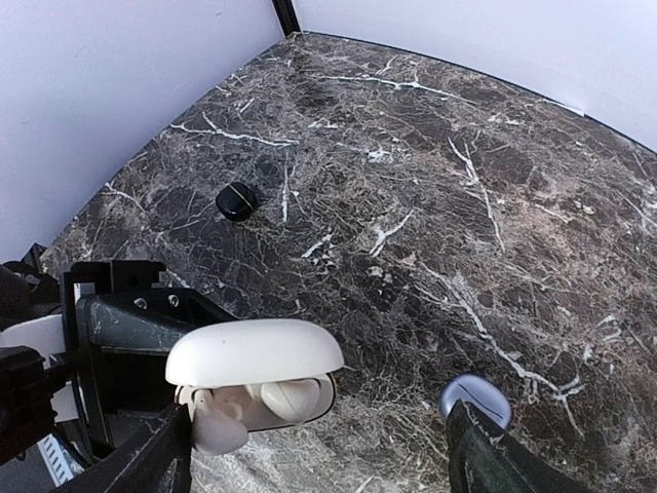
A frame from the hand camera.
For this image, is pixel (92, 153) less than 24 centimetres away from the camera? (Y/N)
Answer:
N
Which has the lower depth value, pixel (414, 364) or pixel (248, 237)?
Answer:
Pixel (414, 364)
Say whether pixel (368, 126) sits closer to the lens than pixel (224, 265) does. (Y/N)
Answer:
N
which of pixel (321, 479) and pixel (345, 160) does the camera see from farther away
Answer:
Pixel (345, 160)
